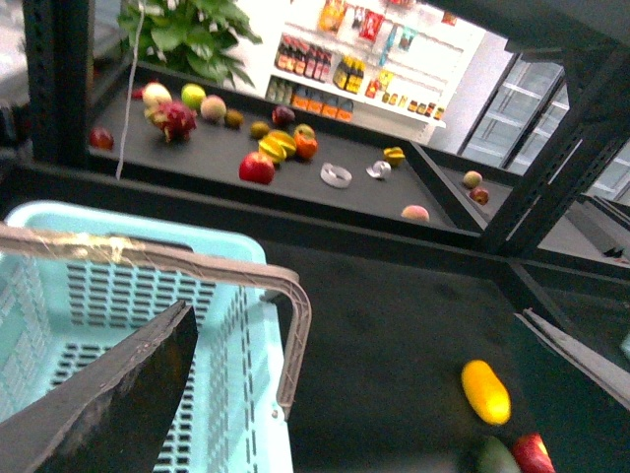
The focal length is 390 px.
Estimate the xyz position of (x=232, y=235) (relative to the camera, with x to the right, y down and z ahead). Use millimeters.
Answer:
(-126, 3, 544)

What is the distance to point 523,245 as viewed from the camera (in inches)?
44.29

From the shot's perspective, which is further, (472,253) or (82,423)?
(472,253)

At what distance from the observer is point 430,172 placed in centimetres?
159.2

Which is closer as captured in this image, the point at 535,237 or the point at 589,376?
the point at 589,376

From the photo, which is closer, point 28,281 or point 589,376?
point 589,376

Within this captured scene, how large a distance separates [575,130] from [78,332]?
111.8 cm

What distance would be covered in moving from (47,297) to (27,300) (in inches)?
3.20

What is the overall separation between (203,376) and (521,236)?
0.964 meters

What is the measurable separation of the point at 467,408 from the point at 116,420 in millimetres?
744

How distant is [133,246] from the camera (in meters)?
0.276

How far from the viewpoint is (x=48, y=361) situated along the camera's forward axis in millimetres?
478

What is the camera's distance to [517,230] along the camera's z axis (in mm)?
1126

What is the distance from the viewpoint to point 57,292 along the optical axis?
0.492m

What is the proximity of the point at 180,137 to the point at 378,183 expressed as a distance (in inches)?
27.81

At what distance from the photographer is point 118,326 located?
1.826 ft

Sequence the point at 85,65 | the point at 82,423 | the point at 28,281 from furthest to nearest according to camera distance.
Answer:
the point at 85,65 → the point at 28,281 → the point at 82,423

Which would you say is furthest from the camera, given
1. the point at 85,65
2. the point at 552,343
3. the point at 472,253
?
the point at 472,253

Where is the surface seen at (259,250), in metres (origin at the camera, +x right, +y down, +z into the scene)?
(-0.086, 0.025, 0.531)

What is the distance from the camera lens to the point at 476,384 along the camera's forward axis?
0.691 m

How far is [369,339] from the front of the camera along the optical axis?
0.759 m

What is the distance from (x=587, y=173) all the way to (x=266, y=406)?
3.412 feet

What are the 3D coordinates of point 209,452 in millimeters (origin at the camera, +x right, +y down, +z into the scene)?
(-139, 272, 463)
